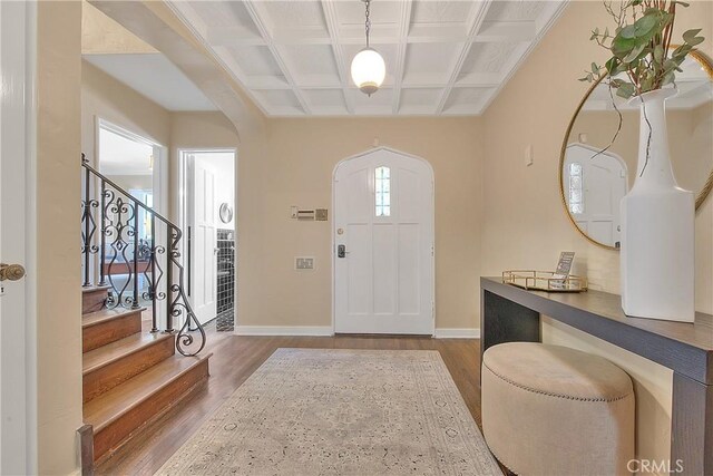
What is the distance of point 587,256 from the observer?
1.87 meters

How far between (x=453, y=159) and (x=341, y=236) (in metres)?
1.58

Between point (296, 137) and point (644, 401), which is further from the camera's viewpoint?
point (296, 137)

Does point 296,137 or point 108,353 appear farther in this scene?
point 296,137

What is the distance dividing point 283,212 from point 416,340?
210 cm

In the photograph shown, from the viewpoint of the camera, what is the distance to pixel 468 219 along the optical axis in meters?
3.78

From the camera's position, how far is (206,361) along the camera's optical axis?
258 cm

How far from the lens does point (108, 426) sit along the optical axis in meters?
1.64

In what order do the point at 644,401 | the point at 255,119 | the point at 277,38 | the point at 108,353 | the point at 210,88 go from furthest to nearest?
the point at 255,119 → the point at 210,88 → the point at 277,38 → the point at 108,353 → the point at 644,401

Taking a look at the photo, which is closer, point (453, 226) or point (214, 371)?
point (214, 371)

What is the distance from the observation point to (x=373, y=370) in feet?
8.96

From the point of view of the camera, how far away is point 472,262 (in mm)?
3771

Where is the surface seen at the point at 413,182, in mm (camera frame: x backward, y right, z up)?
(-3812, 665, 646)

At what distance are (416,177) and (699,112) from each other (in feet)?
8.68

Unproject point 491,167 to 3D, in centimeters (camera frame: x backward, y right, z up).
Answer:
(-345, 142, 74)

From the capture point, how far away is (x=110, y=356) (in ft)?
6.62

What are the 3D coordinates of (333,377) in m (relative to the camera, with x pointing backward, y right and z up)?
(-2.59, -0.18, -1.10)

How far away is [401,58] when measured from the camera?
2.66m

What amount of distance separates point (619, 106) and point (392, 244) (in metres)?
2.50

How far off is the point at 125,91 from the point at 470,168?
3686 millimetres

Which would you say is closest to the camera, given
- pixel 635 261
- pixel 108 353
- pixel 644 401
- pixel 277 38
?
pixel 635 261

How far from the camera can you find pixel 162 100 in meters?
3.62

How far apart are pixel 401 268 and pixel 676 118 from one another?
9.08 ft
